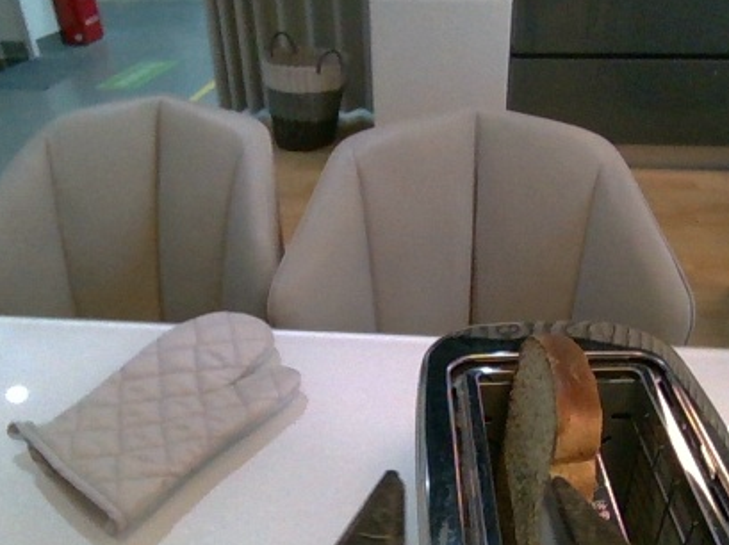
> Looking at the image, is the bread situated on the gripper's left or right?
Right
> Work out how far the bread is from the camera's viewpoint.
Approximately 29.3 centimetres
